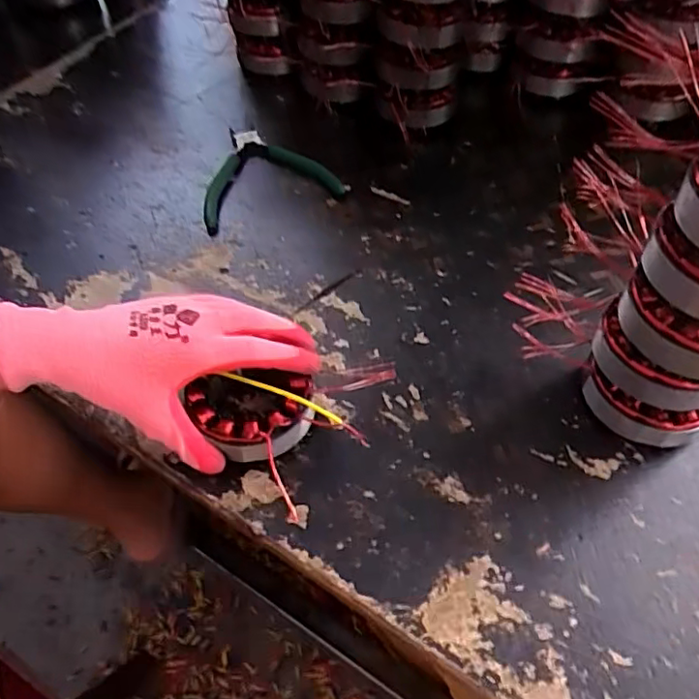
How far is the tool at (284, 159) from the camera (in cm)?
60.2
